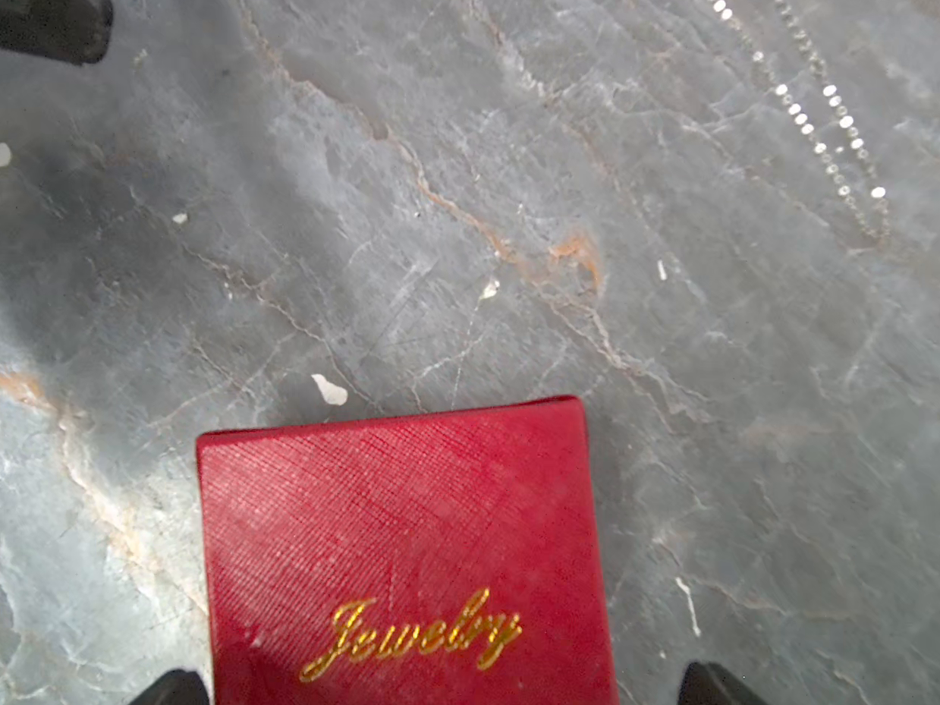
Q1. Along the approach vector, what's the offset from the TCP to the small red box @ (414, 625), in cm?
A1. Approximately 1.2 cm.

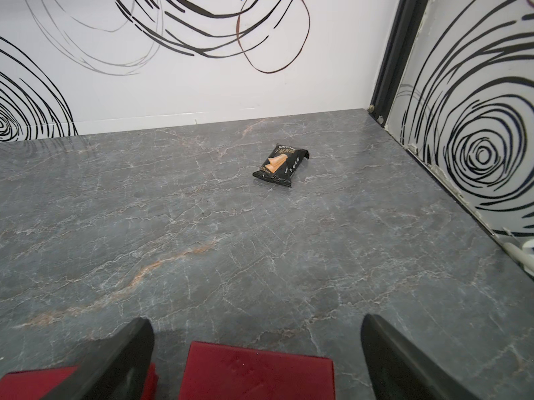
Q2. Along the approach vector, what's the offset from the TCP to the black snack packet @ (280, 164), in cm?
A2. Approximately 21.3 cm.

